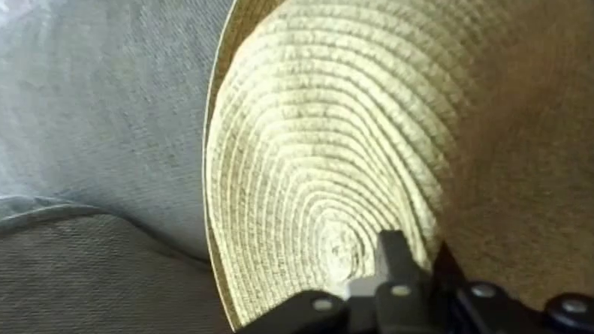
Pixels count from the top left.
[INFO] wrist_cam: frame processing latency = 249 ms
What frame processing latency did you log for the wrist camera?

The logged frame processing latency was 249 ms.

Let me check the distance from the hat near (x=490, y=126) to the surface at (x=124, y=328). (Unit: centimetres)

Around 32.7 centimetres, point to point.

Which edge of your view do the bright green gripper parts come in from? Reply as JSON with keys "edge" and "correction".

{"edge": "bottom", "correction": "The gripper parts are black, not bright green."}

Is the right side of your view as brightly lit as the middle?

No, the right side is darker and more shadowed than the middle.

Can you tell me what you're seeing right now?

I see a tan woven item with a spiral pattern, which looks like a straw hat, next to grey fabric, with black gripper parts at the bottom of the view.

